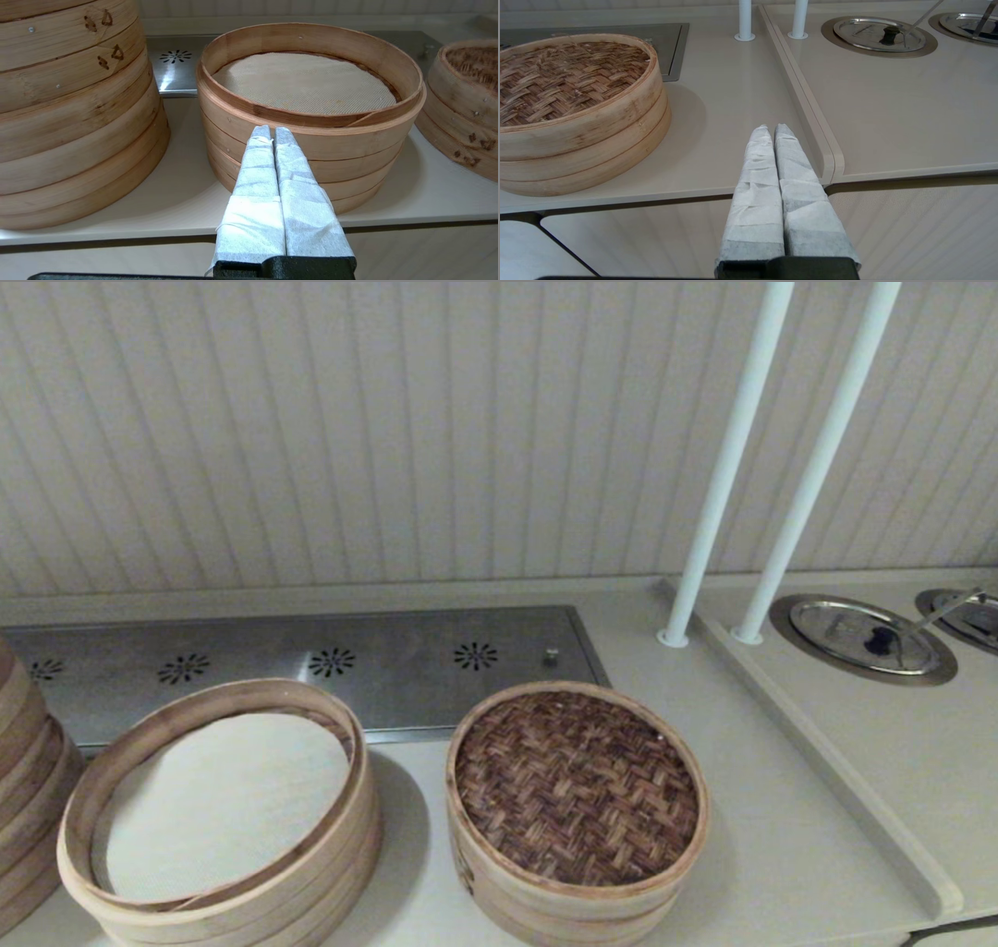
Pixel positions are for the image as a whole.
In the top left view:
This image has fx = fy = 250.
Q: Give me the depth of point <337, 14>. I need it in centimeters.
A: 78.9 cm
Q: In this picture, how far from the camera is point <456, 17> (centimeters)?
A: 81.0 cm
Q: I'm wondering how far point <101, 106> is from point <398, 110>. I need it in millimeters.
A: 292 mm
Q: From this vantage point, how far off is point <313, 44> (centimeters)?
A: 41.4 cm
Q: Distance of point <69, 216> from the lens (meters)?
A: 0.295 m
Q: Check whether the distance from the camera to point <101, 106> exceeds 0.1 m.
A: yes
